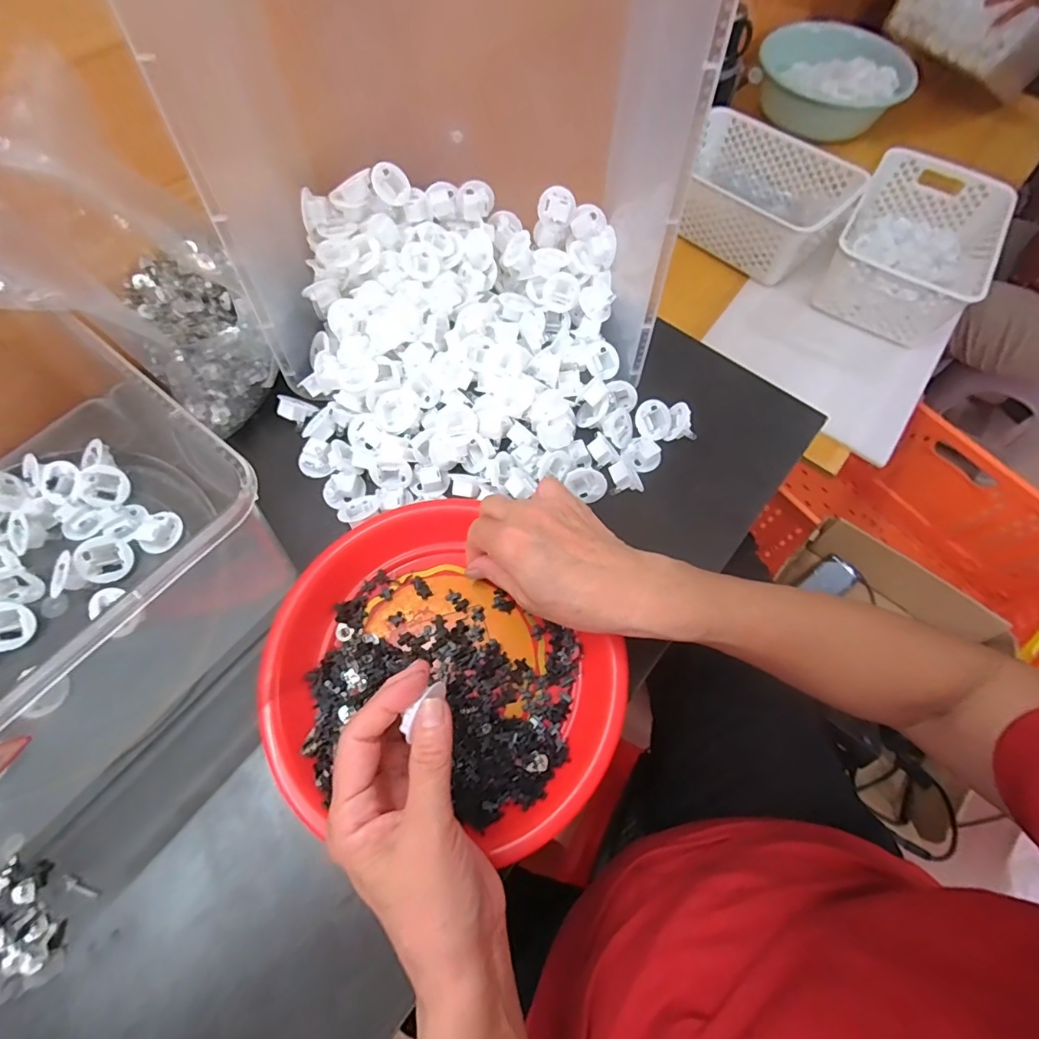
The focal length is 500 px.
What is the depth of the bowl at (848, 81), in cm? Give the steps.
Edge pixels: (761, 81), (918, 81)
Physical size ≈ 32.5 cm
Apparent size = 918 - 761 = 157 px
Depth = focal length × physical size / apparent size = 500 × 32.5 / 157 = 103.5 cm
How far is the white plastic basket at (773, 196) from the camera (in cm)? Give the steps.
Edge pixels: (698, 151), (847, 219)
Physical size ≈ 28.4 cm
Apparent size = √((847 - 698)² + (219 - 151)²) = 164 px
Depth = focal length × physical size / apparent size = 500 × 28.4 / 164 = 86.6 cm
